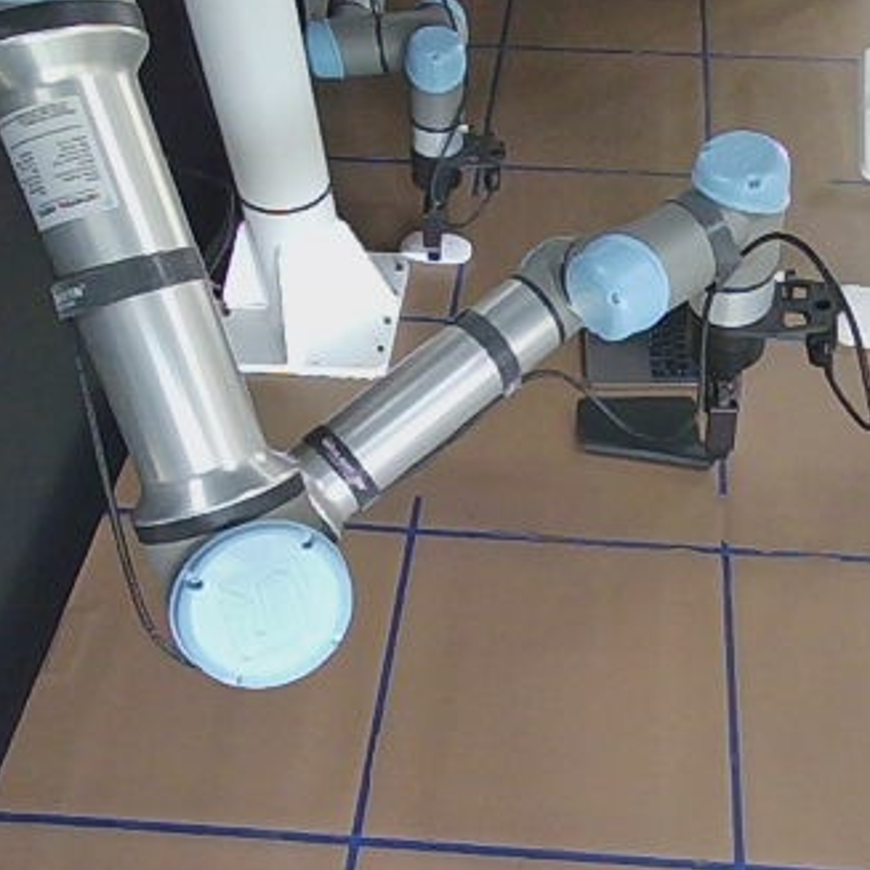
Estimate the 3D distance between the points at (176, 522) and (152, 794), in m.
0.545
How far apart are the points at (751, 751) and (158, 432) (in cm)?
72.2
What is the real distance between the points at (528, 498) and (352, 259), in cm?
44.1
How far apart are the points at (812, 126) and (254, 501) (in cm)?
154.4
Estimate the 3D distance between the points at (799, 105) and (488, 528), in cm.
113.6
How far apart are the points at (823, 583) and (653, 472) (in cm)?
26.7
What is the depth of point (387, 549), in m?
1.237
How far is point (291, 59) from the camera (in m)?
1.141
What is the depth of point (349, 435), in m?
0.807
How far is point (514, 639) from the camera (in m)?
1.162
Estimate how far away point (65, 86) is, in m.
0.555
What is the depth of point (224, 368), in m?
0.632
